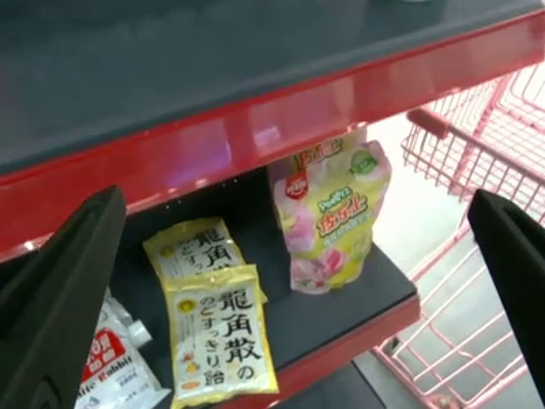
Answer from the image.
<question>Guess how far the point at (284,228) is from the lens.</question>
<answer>55.0 centimeters.</answer>
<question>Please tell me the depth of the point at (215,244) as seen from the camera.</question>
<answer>68.2 centimeters.</answer>
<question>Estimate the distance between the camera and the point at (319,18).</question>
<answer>33.4 centimeters.</answer>
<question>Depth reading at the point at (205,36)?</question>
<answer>31.8 centimeters.</answer>
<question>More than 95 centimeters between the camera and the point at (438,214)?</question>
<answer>Yes.</answer>
